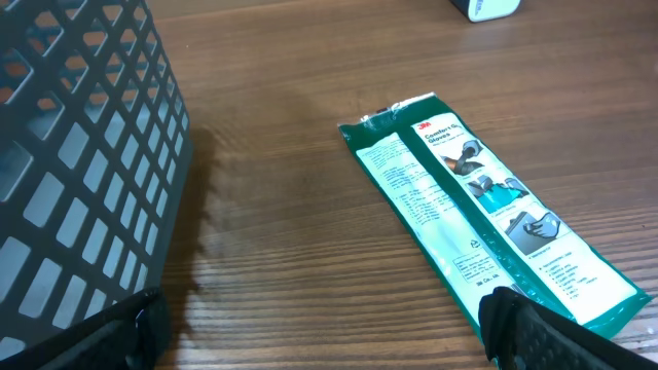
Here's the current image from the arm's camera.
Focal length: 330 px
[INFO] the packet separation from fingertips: 248 mm.
